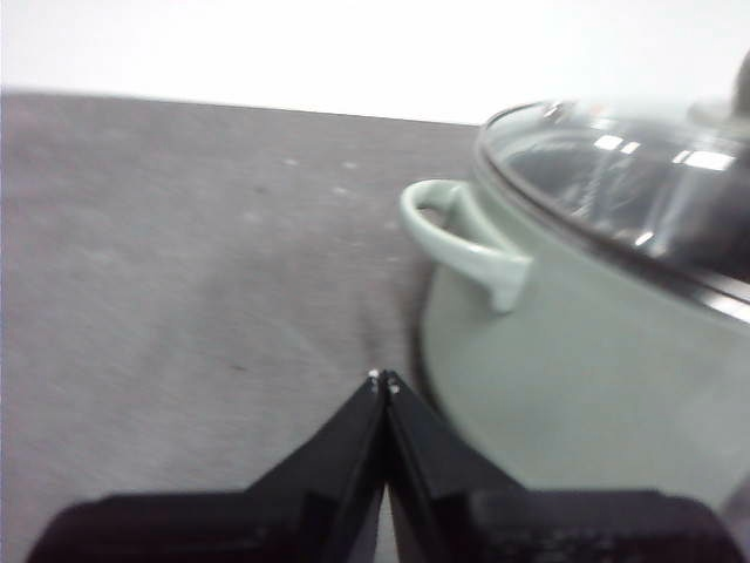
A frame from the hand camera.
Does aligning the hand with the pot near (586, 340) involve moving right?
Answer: Yes.
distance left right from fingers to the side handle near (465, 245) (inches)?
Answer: Right: 1.2 inches.
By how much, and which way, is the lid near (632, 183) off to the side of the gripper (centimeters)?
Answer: Right: 14.3 centimeters.
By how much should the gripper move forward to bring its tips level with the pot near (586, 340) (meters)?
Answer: Around 0.051 meters.
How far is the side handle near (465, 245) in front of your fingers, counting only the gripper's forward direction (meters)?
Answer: Around 0.072 meters.
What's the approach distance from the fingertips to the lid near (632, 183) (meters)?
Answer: Around 0.193 meters.
